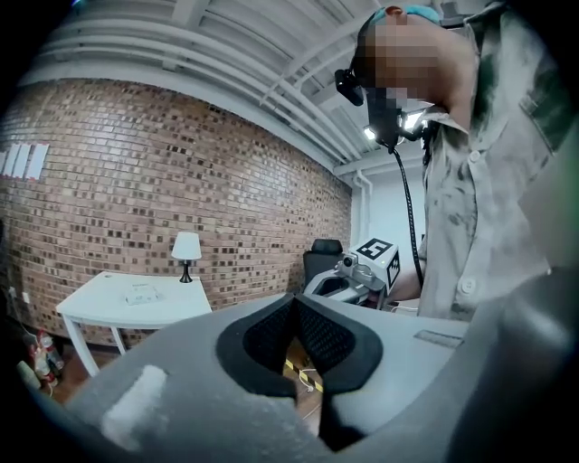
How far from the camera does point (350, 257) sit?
22.7 centimetres

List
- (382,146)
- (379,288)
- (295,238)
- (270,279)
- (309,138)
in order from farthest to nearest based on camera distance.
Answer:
(382,146) > (309,138) > (295,238) > (270,279) > (379,288)

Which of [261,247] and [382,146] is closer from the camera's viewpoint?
[261,247]

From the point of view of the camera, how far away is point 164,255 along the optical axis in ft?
2.518

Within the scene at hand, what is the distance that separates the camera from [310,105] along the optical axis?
3.573 feet

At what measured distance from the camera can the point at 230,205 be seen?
3.647 feet

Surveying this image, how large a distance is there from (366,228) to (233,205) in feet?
7.022

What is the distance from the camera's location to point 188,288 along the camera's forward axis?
2.284 feet

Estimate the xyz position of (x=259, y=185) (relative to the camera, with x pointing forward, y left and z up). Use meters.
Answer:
(1.294, 0.298, 0.423)

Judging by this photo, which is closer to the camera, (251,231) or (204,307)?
(204,307)

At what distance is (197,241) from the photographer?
82.7 centimetres

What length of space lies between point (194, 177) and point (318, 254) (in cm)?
134.2

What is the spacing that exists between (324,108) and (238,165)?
3.676ft

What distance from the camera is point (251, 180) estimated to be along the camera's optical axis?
48.75 inches

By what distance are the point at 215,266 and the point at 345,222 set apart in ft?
7.477

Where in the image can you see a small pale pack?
(139, 292)

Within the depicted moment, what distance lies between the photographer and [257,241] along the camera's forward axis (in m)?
1.292

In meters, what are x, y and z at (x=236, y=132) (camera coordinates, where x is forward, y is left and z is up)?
(1.098, 0.506, 0.922)
